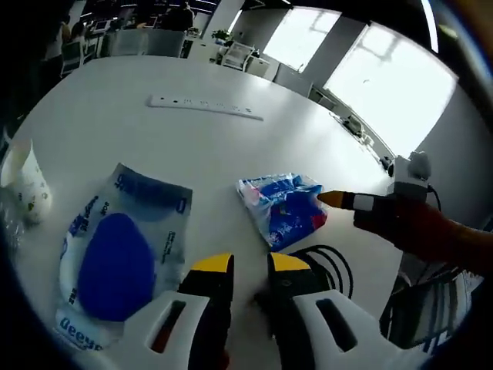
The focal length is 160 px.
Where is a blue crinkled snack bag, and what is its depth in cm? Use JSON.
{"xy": [283, 210], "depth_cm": 20.8}
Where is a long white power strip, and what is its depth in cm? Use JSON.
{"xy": [203, 107], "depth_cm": 32.5}
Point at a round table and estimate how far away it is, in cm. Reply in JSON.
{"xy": [230, 146], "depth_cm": 27.6}
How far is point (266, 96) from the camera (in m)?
0.58
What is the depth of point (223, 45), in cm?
226.9
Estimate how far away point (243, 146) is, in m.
0.29
